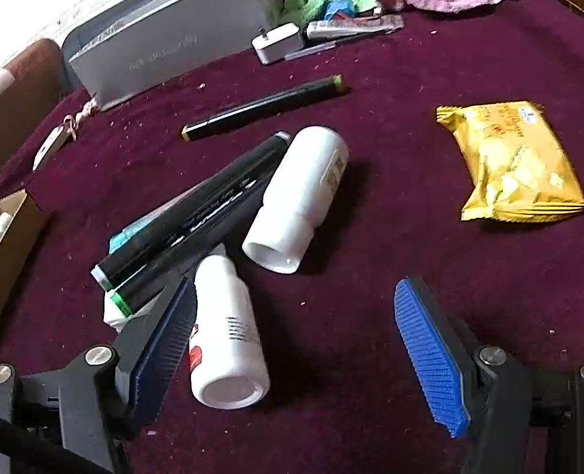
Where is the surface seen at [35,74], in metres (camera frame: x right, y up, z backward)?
(-1.234, 0.728, -1.313)

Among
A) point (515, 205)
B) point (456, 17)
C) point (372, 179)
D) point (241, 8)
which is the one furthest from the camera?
point (241, 8)

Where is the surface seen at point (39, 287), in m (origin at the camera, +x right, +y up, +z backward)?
(-0.211, -0.049, -0.257)

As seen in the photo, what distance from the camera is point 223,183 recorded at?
0.203m

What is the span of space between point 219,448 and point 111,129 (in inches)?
15.82

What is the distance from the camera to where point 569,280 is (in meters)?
0.124

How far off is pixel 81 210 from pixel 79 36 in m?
1.541

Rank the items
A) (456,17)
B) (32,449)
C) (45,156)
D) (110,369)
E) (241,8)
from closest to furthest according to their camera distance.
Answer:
(32,449), (110,369), (456,17), (241,8), (45,156)

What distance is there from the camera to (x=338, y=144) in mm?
193

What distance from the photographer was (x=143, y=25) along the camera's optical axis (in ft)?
1.204

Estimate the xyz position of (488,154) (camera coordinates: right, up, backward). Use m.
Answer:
(0.092, 0.036, -0.151)

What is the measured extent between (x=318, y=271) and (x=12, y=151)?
162.7 cm

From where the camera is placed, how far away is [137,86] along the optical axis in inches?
17.16

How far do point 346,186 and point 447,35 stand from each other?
0.658ft

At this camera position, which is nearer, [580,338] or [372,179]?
[580,338]

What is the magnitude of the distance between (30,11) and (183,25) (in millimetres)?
1817

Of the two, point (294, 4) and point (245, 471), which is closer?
point (245, 471)

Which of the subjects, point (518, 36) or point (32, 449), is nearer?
point (32, 449)

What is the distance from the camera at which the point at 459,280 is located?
14.9 centimetres

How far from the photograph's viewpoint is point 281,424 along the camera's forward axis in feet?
0.453

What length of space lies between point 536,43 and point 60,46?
81.89 inches

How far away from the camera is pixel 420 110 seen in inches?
8.93

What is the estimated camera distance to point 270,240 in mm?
168
